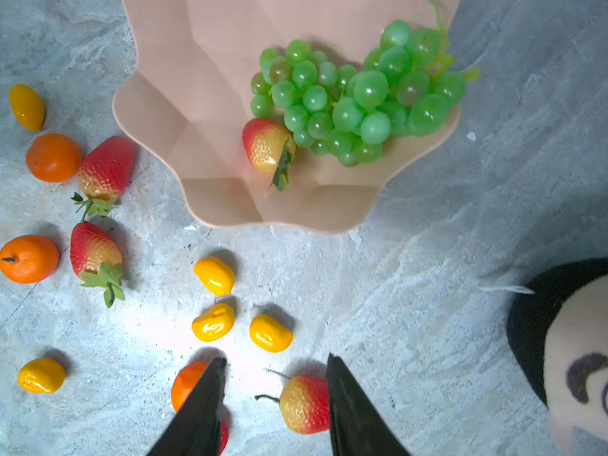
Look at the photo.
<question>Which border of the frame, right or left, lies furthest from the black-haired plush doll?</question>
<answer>left</answer>
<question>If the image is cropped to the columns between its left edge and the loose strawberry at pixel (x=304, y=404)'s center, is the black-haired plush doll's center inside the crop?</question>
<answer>no</answer>
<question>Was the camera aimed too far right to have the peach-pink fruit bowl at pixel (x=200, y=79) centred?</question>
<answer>yes</answer>
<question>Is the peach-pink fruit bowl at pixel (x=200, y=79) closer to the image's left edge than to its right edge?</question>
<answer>yes</answer>
